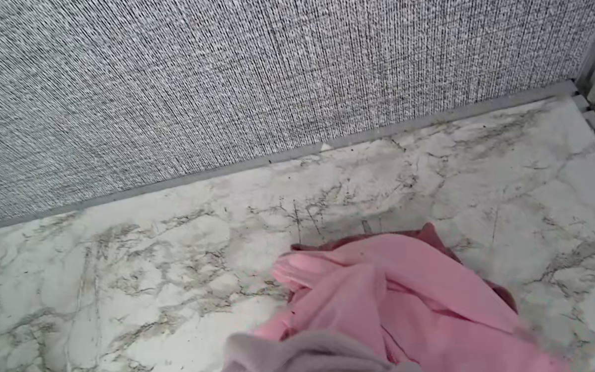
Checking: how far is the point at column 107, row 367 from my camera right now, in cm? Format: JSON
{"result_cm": 44.2}
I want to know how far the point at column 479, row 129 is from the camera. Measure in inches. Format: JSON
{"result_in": 18.9}
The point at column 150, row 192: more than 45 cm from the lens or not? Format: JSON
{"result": true}
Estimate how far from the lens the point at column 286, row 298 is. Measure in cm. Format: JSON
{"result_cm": 42.7}
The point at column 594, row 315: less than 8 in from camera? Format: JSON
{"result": false}
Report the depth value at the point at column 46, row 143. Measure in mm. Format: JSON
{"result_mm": 554}
